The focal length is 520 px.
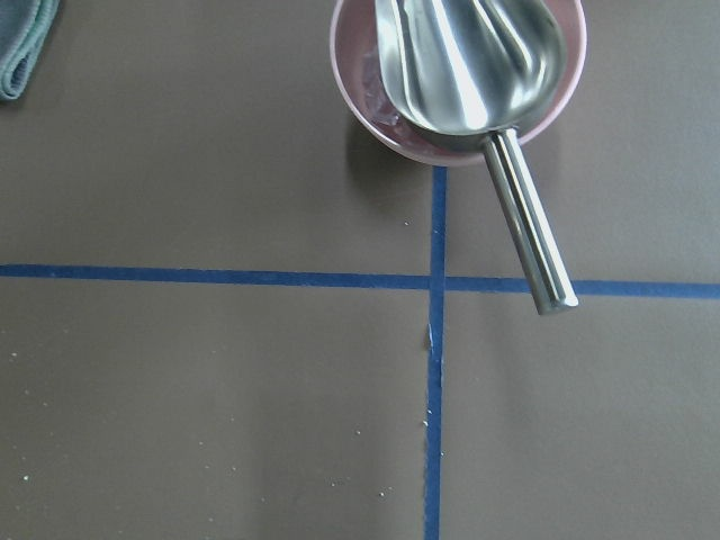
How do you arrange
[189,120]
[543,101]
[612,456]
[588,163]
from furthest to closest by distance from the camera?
[189,120], [588,163], [612,456], [543,101]

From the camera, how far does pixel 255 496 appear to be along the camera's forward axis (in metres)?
0.360

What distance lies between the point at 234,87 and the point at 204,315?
174 mm

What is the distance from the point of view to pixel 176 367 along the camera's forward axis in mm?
376

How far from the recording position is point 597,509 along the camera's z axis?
0.336 meters

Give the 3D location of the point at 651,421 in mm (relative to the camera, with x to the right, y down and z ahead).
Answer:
(189, 100, 338)

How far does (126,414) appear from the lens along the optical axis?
1.235 feet

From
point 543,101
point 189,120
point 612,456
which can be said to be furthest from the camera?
point 189,120

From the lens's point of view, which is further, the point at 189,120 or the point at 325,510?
the point at 189,120

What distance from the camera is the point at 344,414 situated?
1.180 ft

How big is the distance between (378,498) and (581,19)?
32.6cm

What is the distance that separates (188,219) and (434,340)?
0.201 metres

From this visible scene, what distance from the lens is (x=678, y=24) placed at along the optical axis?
36.5cm

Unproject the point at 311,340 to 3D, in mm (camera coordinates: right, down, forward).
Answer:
(-36, 51, 368)

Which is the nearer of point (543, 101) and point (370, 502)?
point (543, 101)

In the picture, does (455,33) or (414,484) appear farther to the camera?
(414,484)

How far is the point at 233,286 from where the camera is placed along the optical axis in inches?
14.88

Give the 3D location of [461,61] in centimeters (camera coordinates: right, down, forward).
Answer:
(5.6, -11.5, 29.0)

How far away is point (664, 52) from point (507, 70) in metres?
0.159

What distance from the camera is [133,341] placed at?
15.03 inches

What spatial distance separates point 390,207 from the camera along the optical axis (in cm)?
37.2

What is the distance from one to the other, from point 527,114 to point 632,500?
25.4cm

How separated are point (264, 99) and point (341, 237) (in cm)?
12.1
